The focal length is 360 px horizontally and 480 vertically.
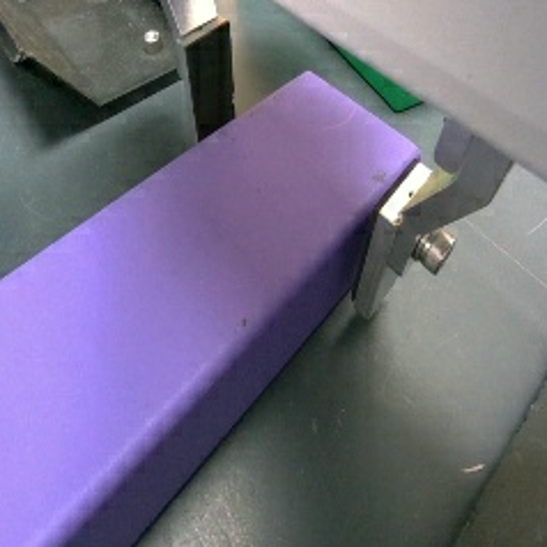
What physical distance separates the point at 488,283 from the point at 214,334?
120 millimetres

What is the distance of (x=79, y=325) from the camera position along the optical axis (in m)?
0.098

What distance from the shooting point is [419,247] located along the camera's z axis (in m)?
0.113

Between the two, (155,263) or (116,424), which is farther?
(155,263)

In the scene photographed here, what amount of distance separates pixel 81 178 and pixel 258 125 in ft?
0.291

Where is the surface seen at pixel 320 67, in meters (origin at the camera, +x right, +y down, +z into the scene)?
(0.030, -0.097, 0.225)

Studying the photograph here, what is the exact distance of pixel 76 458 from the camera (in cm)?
8.1

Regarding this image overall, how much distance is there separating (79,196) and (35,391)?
3.64 inches

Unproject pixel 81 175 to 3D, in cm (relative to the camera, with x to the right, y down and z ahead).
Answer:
(-9.2, -3.5, 16.8)

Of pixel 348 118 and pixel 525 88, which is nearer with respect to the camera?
pixel 525 88

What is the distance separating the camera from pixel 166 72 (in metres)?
0.202

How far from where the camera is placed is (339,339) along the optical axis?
0.439 feet

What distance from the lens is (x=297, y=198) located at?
127 millimetres

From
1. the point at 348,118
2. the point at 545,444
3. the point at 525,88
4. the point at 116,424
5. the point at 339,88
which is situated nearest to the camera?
the point at 525,88

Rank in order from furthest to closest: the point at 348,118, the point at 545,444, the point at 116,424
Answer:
the point at 348,118
the point at 545,444
the point at 116,424

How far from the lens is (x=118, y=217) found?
118 mm

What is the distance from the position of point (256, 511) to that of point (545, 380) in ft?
0.331

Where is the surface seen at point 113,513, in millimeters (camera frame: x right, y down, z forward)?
(-36, 41, 80)

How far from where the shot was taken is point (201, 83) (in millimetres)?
153

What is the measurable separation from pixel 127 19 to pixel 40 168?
0.107 metres

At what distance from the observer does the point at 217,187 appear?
128 mm

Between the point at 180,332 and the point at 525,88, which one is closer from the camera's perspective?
the point at 525,88

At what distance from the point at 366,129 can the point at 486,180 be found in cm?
7.0
